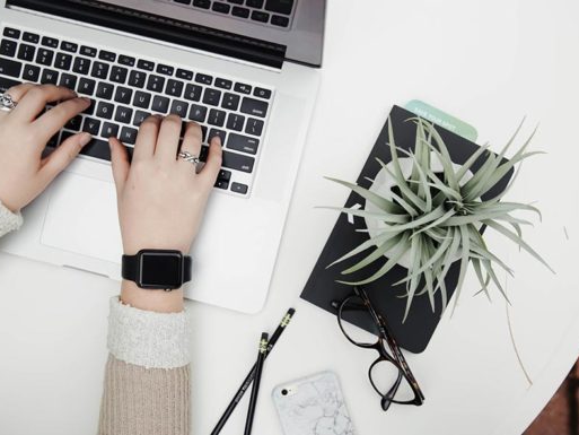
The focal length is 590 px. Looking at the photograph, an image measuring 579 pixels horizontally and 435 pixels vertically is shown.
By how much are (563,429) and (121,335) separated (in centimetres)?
104

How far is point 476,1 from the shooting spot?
28.8 inches

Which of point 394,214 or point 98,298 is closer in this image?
point 394,214

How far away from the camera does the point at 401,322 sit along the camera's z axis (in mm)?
719

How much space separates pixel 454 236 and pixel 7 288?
531 millimetres

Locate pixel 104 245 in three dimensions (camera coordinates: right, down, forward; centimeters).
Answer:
(-22, 3, 71)

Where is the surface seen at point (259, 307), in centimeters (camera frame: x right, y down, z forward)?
(-4, 11, 71)

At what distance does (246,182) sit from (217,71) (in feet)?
0.45

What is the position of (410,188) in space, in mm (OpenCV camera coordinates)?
(115, -28, 571)

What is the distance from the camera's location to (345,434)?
2.37ft

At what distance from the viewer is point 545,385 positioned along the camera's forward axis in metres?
0.74

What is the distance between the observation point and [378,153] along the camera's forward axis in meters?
0.72

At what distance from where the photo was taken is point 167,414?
67 centimetres

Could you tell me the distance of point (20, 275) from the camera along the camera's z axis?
72cm

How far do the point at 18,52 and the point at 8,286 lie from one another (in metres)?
0.28

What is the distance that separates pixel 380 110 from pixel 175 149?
0.83 ft

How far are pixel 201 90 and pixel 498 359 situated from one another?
49cm

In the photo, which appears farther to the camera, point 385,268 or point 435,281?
point 435,281

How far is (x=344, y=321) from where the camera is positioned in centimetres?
72

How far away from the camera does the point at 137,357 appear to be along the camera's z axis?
66 centimetres
